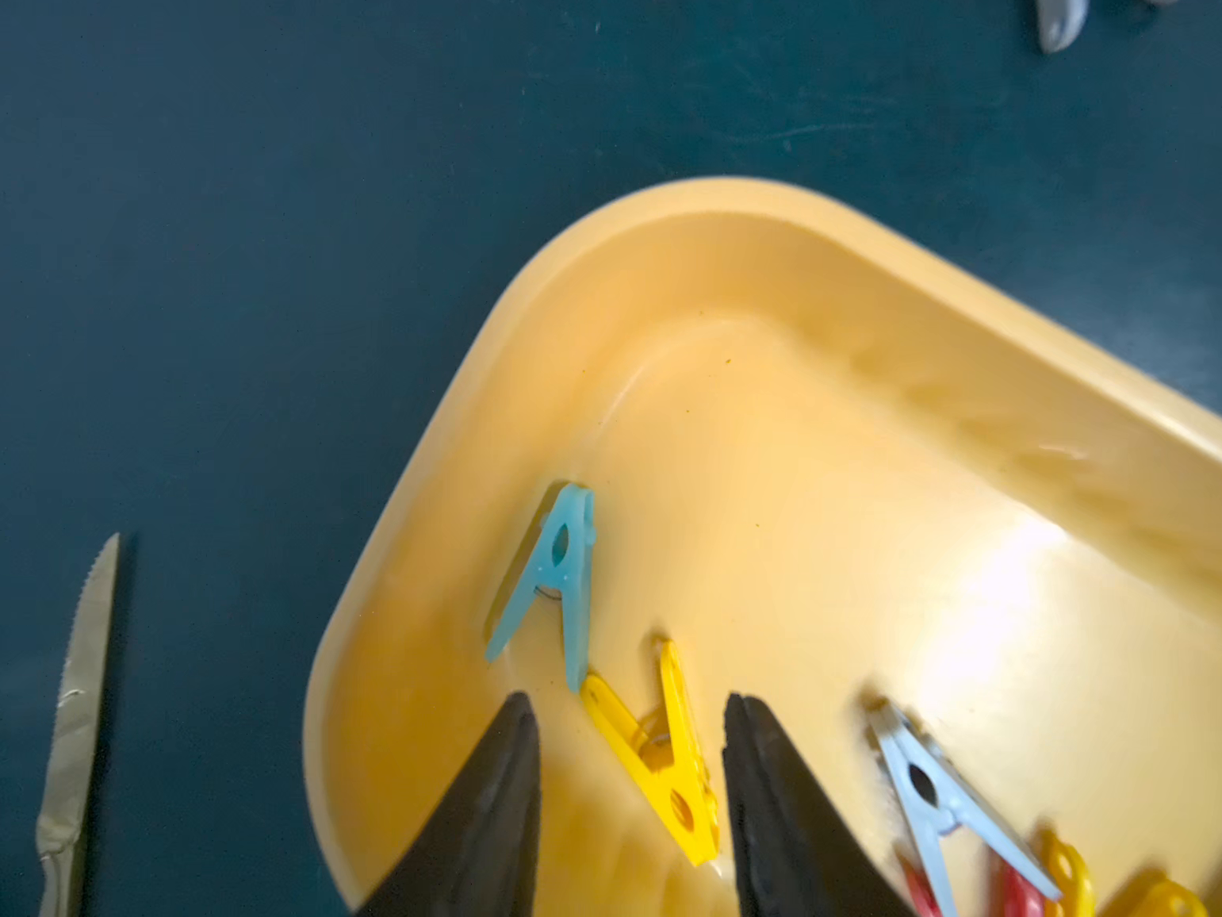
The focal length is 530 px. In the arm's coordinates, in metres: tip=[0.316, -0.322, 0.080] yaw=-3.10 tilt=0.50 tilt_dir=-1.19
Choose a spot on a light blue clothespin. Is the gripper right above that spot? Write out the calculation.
Light blue clothespin: at (558, 568)
Where the gripper would land: (678, 613)
Error right in the image ≈ -0.034 m
Error up in the image ≈ 0.013 m
Image right, in the arm's axes = (cos(yaw), sin(yaw)) = (cos(-3.10), sin(-3.10)) = (-0.999, -0.042)
Image up, in the arm's axes = (-sin(yaw), cos(yaw)) = (0.042, -0.999)
Move = error right × image right + error up × image up = -0.034 × (-0.999, -0.042) + 0.013 × (0.042, -0.999) = (0.035, -0.012) m
Goal = tip + move = (0.316, -0.322) + (0.035, -0.012) = (0.351, -0.334) m
Length of the move = √(0.035² + (-0.012)²) = 0.037 m
Lined up (within 0.02 m)? 0.037 ≥ 0.02, so no
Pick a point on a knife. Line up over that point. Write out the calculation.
Knife: at (77, 716)
Where the gripper would land: (678, 613)
Error right in the image ≈ -0.228 m
Error up in the image ≈ -0.050 m
Image right, in the arm's axes = (cos(yaw), sin(yaw)) = (cos(-3.10), sin(-3.10)) = (-0.999, -0.042)
Image up, in the arm's axes = (-sin(yaw), cos(yaw)) = (0.042, -0.999)
Move = error right × image right + error up × image up = -0.228 × (-0.999, -0.042) + (-0.050) × (0.042, -0.999) = (0.226, 0.060) m
Goal = tip + move = (0.316, -0.322) + (0.226, 0.060) = (0.542, -0.262) m
Length of the move = √(0.226² + 0.060²) = 0.234 m
Lined up to begin with (within 0.02 m)? 0.234 ≥ 0.02, so no
